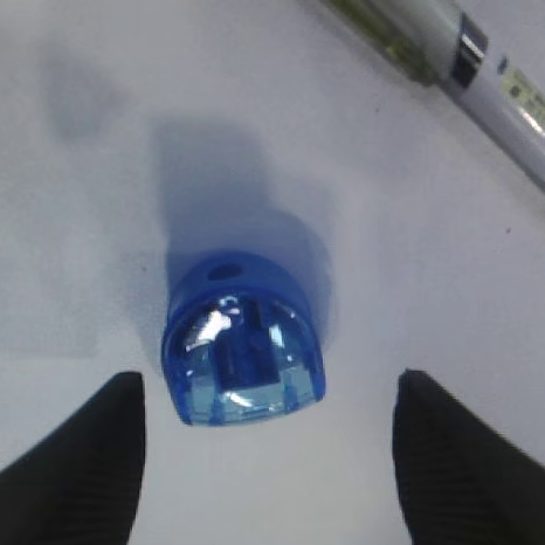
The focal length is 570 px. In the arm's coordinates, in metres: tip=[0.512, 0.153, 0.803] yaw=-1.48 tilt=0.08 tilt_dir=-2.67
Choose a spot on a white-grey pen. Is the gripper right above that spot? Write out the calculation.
White-grey pen: pixel (524, 112)
Where the gripper would land: (269, 381)
Error right in the picture ≈ 0.050 m
Error up in the picture ≈ 0.058 m
Picture right, in the arm's axes = (cos(yaw), sin(yaw)) = (cos(-1.48), sin(-1.48)) = (0.091, -0.996)
Picture up, in the arm's axes = (-sin(yaw), cos(yaw)) = (0.996, 0.091)
Move = error right * picture right + error up * picture up = 0.050 * (0.091, -0.996) + 0.058 * (0.996, 0.091) = (0.062, -0.045) m
Target = tip + move = (0.512, 0.153) + (0.062, -0.045) = (0.574, 0.108) m
Length of the move = sqrt(0.062^2 + (-0.045)^2) = 0.077 m
Lined up (within 0.02 m)? 0.077 >= 0.02, so no
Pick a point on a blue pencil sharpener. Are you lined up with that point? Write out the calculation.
Blue pencil sharpener: pixel (242, 352)
Where the gripper would land: (269, 381)
Error right in the picture ≈ -0.006 m
Error up in the picture ≈ 0.008 m
Picture right, in the arm's axes = (cos(yaw), sin(yaw)) = (cos(-1.48), sin(-1.48)) = (0.091, -0.996)
Picture up, in the arm's axes = (-sin(yaw), cos(yaw)) = (0.996, 0.091)
Move = error right * picture right + error up * picture up = -0.006 * (0.091, -0.996) + 0.008 * (0.996, 0.091) = (0.007, 0.007) m
Target = tip + move = (0.512, 0.153) + (0.007, 0.007) = (0.519, 0.160) m
Length of the move = sqrt(0.007^2 + 0.007^2) = 0.010 m
Lined up (within 0.02 m)? 0.010 < 0.02, so yes
